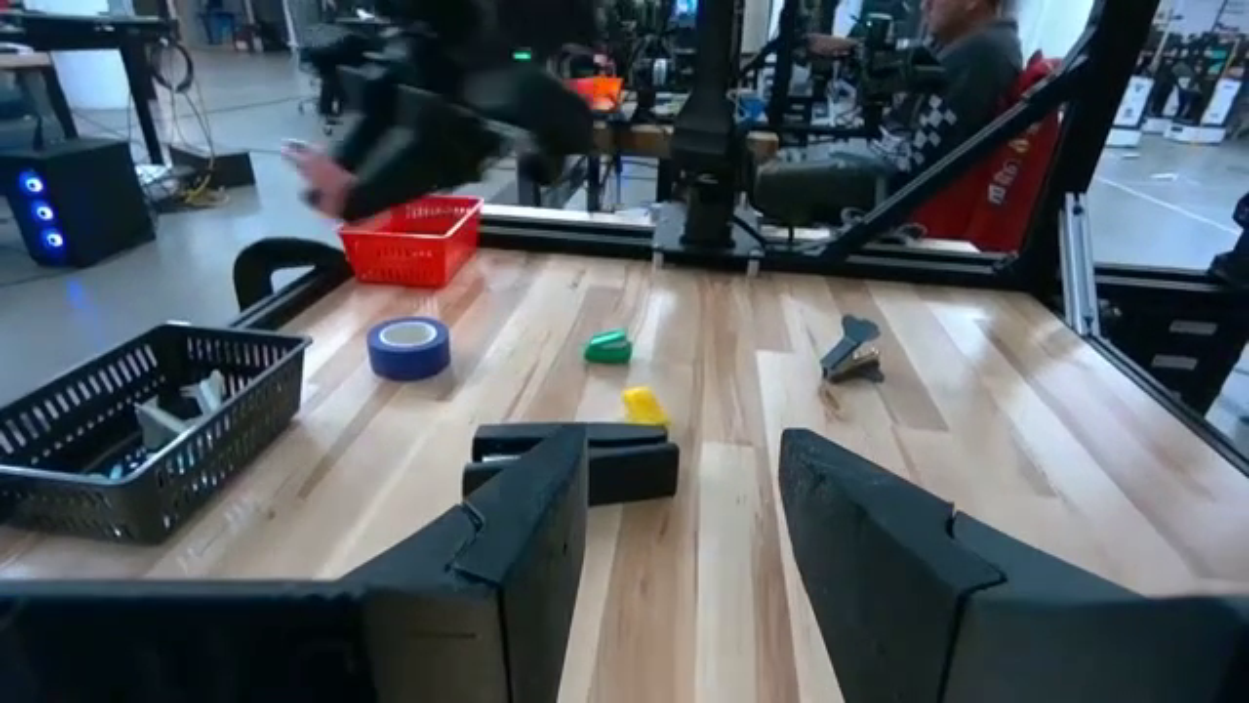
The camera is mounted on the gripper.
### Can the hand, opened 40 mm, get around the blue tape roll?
No

